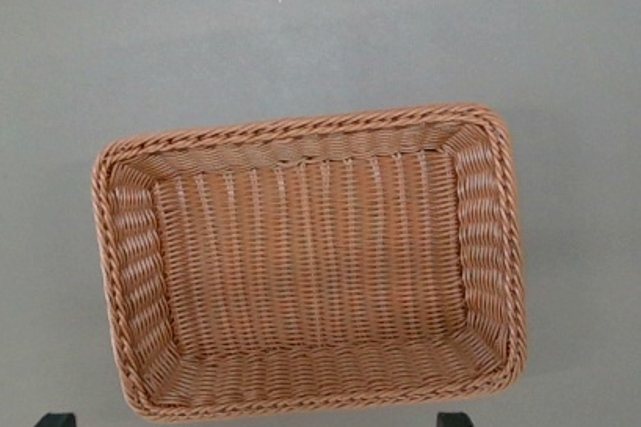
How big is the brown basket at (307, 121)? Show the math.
True span ~ 33.9 cm
Edges: (104, 282), (520, 245)
Span in pixels = sqrt((520 - 104)**2 + (282 - 245)**2) = 418 px
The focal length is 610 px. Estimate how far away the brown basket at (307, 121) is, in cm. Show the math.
Distance = focal length * true span / span in pixels = 610 * 33.9 / 418 = 49.5 cm
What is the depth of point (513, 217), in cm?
48.1
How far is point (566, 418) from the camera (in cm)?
57.0
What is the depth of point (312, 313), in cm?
56.2
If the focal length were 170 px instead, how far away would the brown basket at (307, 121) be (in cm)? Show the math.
Distance = focal length * true span / span in pixels = 170 * 33.9 / 418 = 13.8 cm
